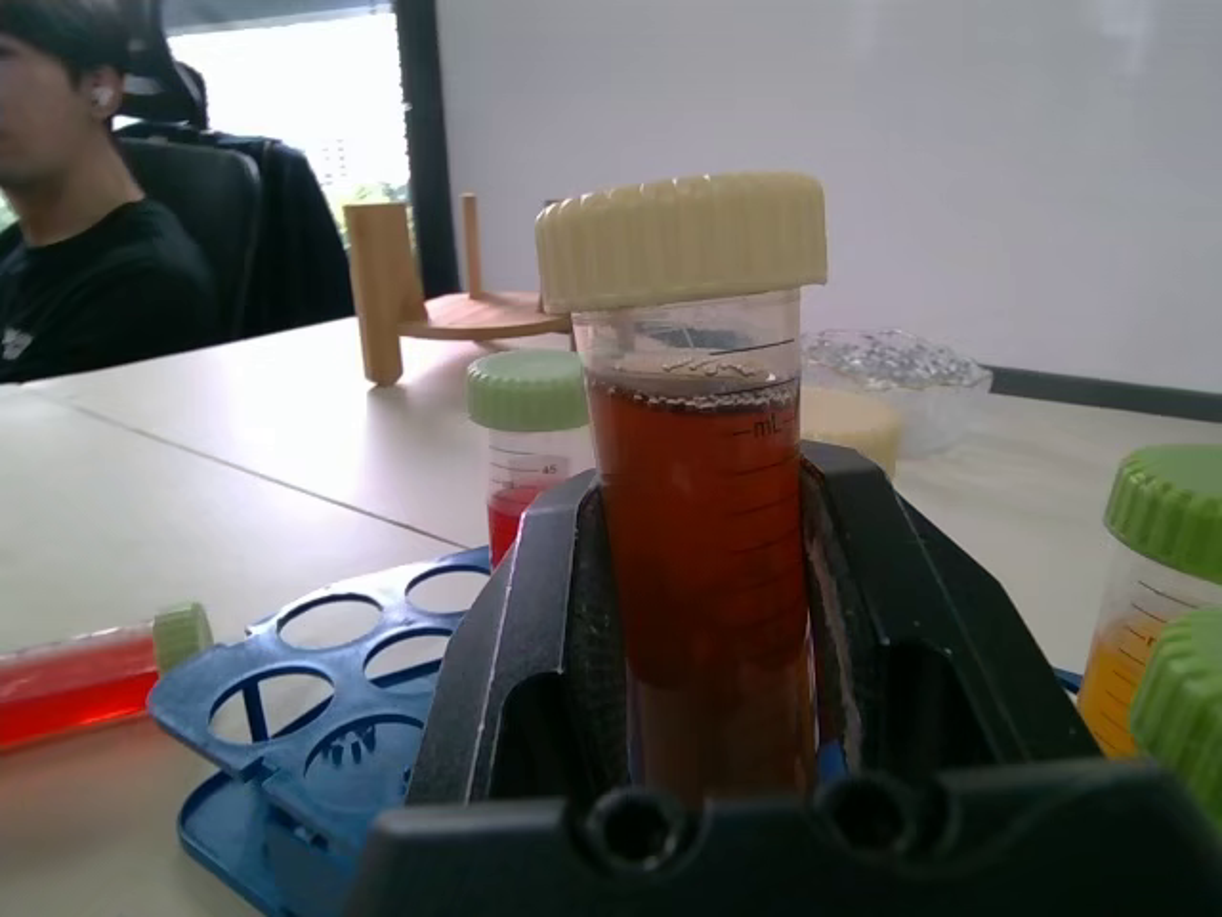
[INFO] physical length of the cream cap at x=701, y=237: 1.2 inches
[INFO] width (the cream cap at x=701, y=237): 0.4 inches
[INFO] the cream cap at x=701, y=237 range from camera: 2.8 inches
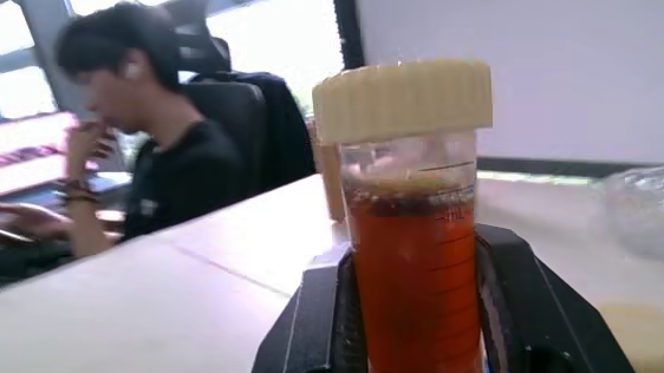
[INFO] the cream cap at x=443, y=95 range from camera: 2.9 inches
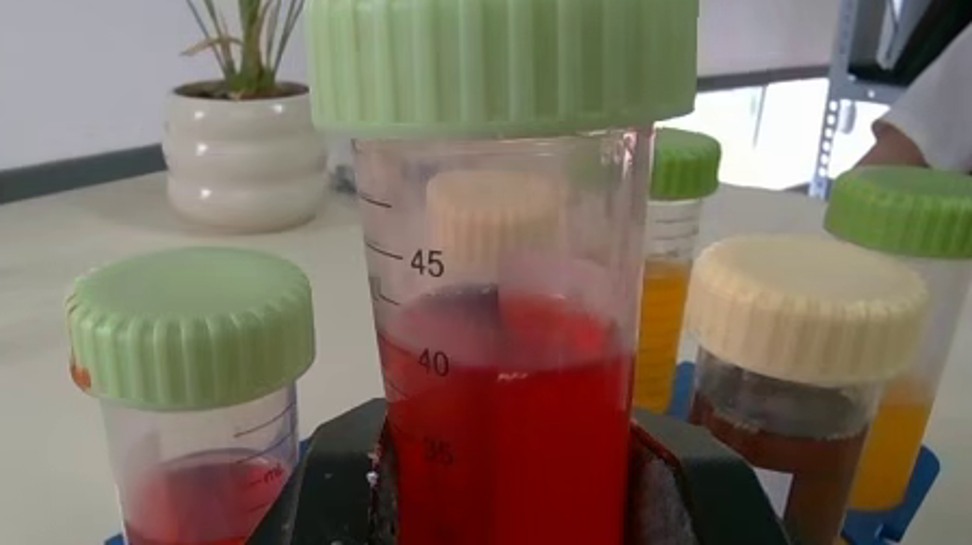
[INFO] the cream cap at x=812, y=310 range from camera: 4.9 inches
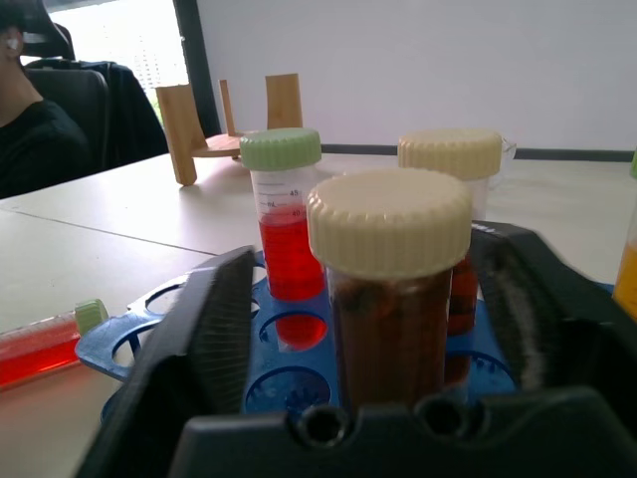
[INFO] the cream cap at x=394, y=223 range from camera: 2.8 inches
